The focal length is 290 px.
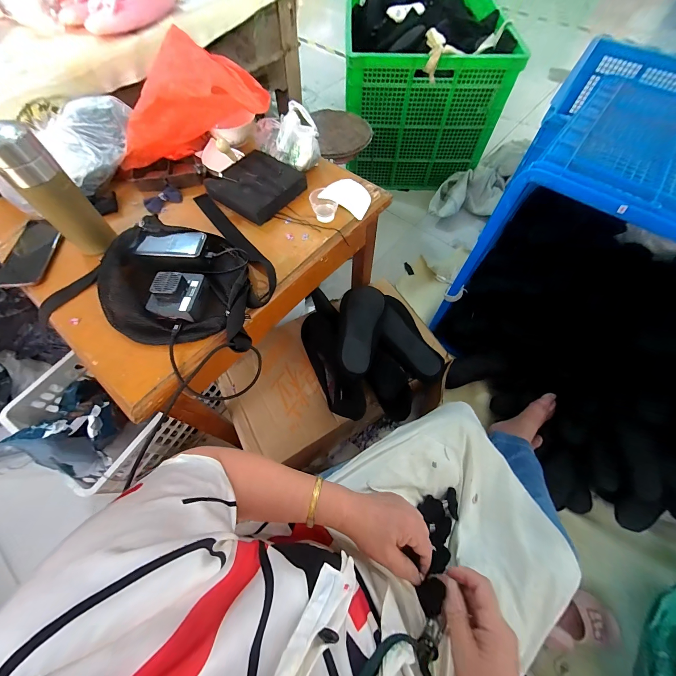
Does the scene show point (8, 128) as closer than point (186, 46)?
Yes

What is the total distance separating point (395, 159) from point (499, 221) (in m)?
0.931

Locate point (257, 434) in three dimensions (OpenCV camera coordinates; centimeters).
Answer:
(-18.3, 22.0, 66.6)

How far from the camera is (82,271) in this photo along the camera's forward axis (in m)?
0.522

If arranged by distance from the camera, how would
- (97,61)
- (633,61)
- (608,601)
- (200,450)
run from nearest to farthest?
(200,450) < (97,61) < (608,601) < (633,61)

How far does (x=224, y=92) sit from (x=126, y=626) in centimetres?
74.0

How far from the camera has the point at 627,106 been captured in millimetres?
669

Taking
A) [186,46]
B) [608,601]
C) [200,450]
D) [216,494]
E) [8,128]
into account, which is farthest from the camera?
[608,601]

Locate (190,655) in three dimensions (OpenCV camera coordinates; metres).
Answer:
(-0.076, 0.163, 0.149)

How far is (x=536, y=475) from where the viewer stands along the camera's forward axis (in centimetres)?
67.5

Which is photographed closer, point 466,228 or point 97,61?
point 97,61

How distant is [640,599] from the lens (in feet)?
2.317

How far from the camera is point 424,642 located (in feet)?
1.254

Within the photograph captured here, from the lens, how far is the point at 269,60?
954mm

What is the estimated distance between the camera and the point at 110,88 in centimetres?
66.5

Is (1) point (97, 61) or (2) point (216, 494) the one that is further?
(1) point (97, 61)

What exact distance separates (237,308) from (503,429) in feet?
2.674

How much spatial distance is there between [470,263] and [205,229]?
24.85 inches

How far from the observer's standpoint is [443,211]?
4.407 feet

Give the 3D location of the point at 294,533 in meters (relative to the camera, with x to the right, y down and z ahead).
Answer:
(-0.062, 0.279, 0.416)

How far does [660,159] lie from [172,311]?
95.8 cm

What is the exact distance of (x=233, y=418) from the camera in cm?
68.2

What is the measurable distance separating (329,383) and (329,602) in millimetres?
436
